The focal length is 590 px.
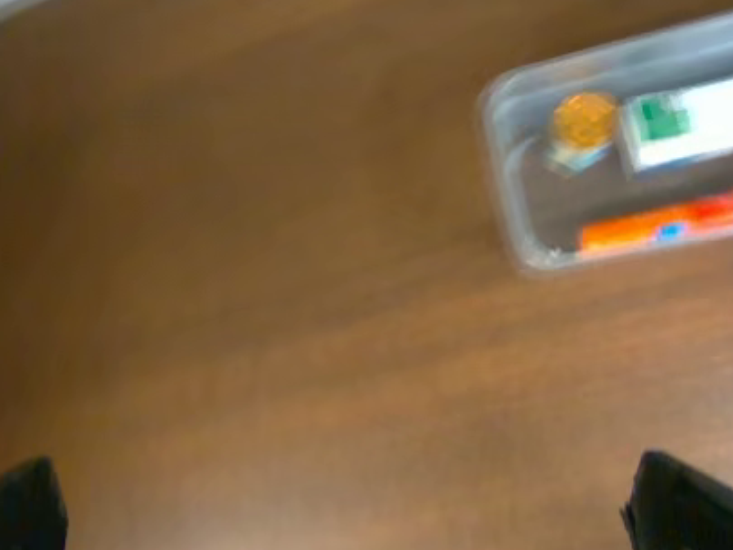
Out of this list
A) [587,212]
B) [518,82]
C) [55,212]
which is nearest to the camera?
[518,82]

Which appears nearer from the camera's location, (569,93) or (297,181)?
(569,93)

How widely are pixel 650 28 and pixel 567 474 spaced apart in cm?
35.8

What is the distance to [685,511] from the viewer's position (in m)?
0.081

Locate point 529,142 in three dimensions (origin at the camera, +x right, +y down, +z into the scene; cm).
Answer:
(13.2, -10.8, 48.1)

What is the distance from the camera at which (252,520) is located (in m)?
0.486

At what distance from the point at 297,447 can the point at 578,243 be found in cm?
28.0

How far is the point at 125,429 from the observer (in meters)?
0.520

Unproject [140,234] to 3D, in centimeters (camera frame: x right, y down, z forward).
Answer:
(-21.1, -3.8, 54.3)

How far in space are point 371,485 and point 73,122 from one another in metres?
0.449

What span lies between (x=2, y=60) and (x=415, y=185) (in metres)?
0.460

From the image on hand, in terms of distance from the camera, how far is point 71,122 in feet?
1.889

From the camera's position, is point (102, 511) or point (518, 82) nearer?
point (518, 82)

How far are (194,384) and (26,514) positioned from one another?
1.459ft

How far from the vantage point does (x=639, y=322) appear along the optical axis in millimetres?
446

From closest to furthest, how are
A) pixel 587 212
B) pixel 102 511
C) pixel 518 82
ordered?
pixel 518 82 → pixel 587 212 → pixel 102 511

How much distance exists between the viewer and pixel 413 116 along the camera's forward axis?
0.504 metres

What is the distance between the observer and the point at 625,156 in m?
0.464

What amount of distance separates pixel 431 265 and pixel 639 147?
0.177 m

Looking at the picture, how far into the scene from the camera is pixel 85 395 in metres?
0.533

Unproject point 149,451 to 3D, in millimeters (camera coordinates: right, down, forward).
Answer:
(-192, 156, 512)

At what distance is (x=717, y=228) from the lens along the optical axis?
43.9 centimetres
